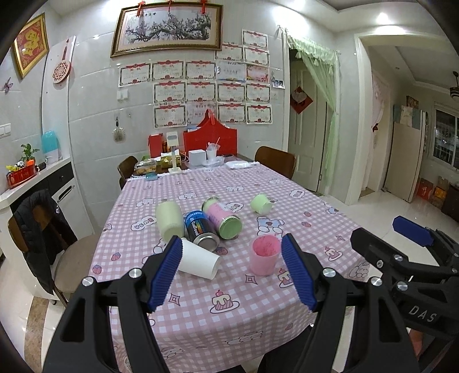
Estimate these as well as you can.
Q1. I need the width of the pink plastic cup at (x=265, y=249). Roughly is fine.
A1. Maybe 6 cm.

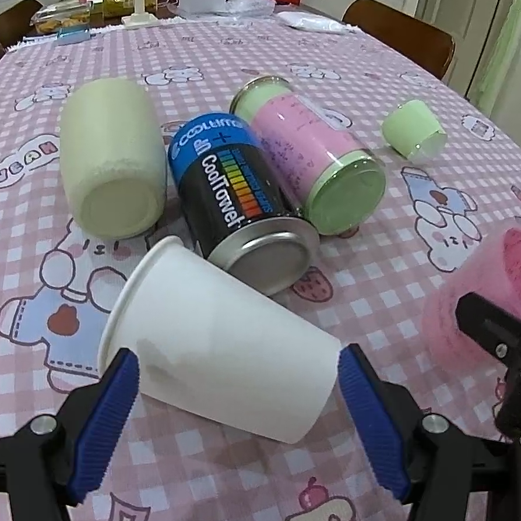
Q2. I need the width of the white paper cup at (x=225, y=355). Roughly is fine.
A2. Maybe 6 cm.

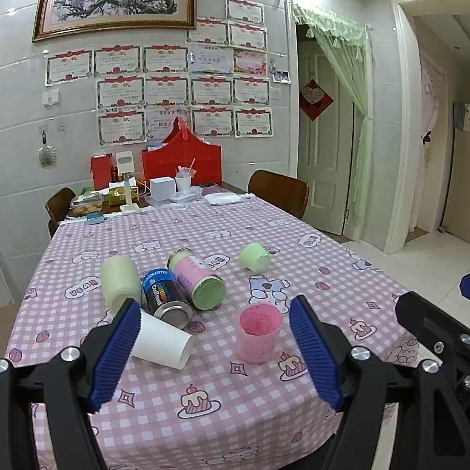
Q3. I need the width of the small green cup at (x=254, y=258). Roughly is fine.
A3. Maybe 7 cm.

